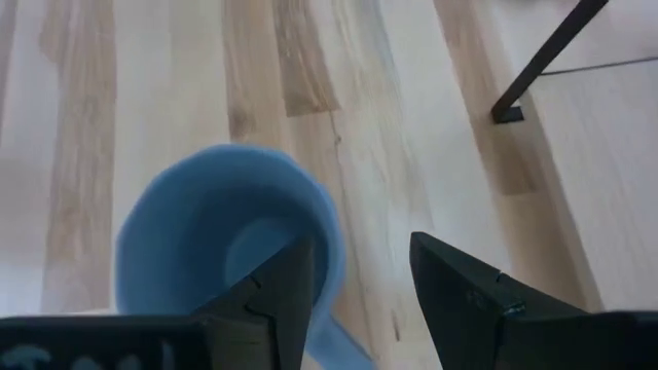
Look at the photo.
Q1. Always grabbing the rightmost remaining item in view, which of the thin dark bar at (572, 20) or the blue-grey mug at (233, 201) gets picked second?
A1. The blue-grey mug

Q2. If this photo were flipped top-to-bottom, which side of the thin dark bar at (572, 20) would the blue-grey mug at (233, 201) be on: left or right?
A2. Left

